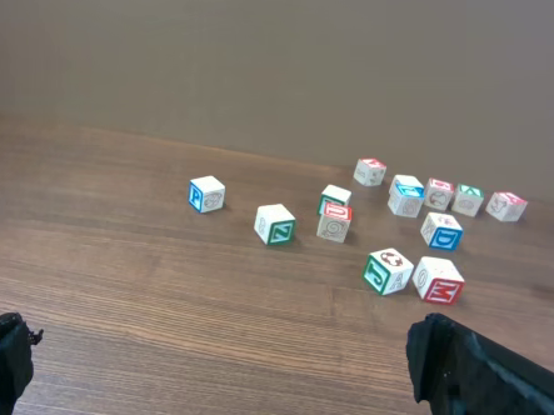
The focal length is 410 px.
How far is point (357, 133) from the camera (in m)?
0.594
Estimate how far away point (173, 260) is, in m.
0.385
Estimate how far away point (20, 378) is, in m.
0.093
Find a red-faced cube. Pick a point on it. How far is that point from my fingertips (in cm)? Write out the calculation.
Where the fingertips would meet: pixel (223, 334), depth: about 9.5 cm
Red-faced cube: pixel (439, 281), depth: about 37.2 cm
Forward = object depth - fingertip depth = 37.2 - 9.5 = 27.7 cm
Right of the fingertips: about 19.6 cm
Down from the fingertips: about 5.0 cm
Distance = sqrt(forward^2 + right^2 + down^2) = sqrt(27.7^2 + 19.6^2 + 5.0^2) = 34.3 cm
